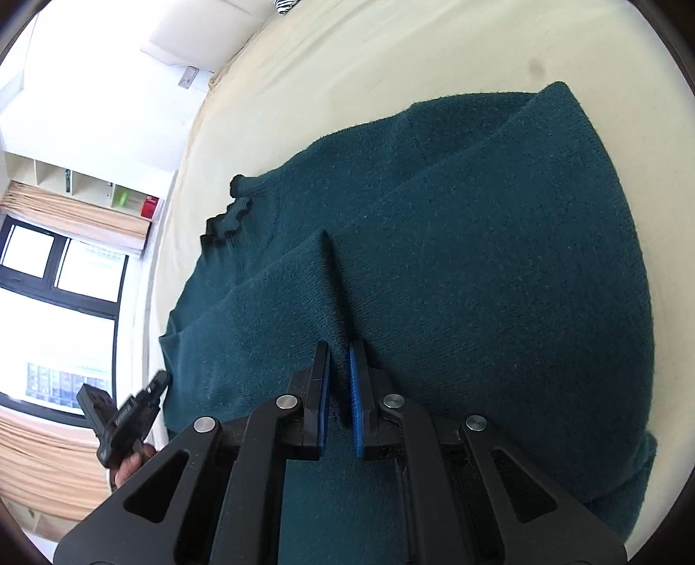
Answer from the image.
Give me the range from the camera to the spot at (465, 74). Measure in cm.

11.3

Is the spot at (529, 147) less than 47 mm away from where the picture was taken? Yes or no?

No.

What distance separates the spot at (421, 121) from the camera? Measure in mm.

122

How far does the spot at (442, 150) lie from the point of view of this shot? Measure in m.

0.114

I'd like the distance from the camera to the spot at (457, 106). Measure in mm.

109

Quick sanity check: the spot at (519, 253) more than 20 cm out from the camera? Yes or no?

No.

